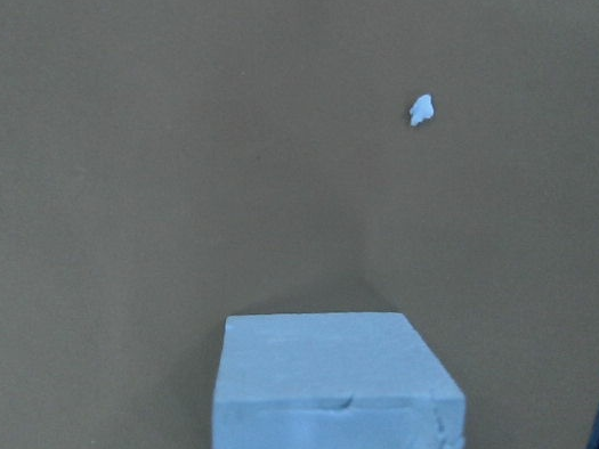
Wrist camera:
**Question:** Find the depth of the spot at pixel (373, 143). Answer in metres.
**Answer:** 0.173 m

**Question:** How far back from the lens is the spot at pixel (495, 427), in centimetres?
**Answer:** 19.0 cm

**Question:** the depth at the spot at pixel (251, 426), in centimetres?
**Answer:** 11.8 cm

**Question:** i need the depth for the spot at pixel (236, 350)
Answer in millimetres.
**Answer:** 146 mm

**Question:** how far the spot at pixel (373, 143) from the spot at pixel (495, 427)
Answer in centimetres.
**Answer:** 11.0 cm

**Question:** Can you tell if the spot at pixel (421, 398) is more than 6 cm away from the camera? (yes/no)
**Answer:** yes

